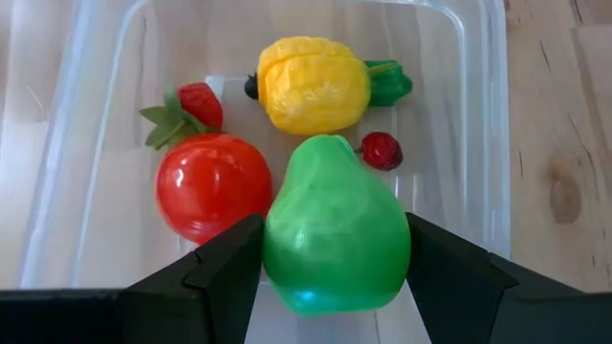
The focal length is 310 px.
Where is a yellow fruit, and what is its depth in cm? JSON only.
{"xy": [312, 85], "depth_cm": 13.8}
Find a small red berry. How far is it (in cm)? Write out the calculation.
Location: (382, 151)
Endpoints: (360, 151), (401, 151)
Span in pixels = 401 - 360 = 41 px
True span ≈ 2.2 cm
Depth = focal length · true span / span in pixels = 310 · 2.2 / 41 = 16.6 cm
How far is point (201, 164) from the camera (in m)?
0.14
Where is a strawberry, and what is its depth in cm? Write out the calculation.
Location: (196, 103)
Endpoints: (188, 84), (216, 128)
Span in pixels = √((216 - 188)² + (128 - 84)²) = 52 px
True span ≈ 2.8 cm
Depth = focal length · true span / span in pixels = 310 · 2.8 / 52 = 16.7 cm
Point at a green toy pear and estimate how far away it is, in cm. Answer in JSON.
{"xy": [335, 225], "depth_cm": 8.6}
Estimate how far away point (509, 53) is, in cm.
18.8
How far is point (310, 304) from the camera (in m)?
0.09
